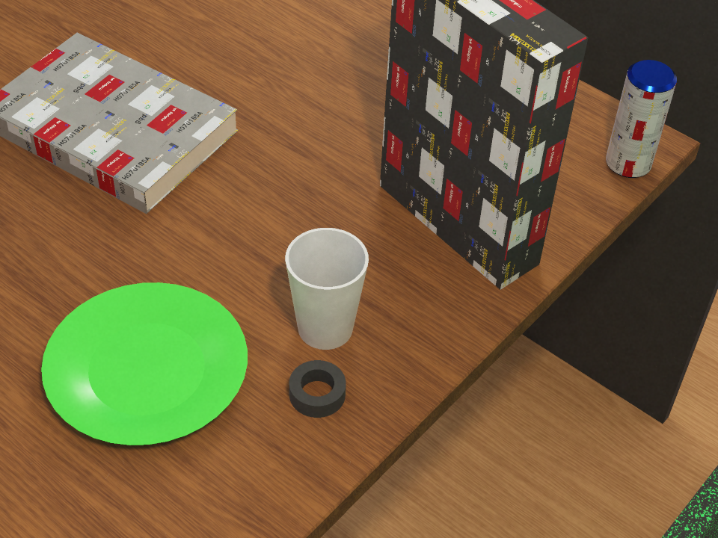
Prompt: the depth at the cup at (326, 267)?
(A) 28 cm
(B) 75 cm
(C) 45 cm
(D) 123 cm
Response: D

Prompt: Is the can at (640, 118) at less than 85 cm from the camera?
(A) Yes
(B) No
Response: B

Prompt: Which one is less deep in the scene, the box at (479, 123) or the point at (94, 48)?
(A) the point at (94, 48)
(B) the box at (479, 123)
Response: B

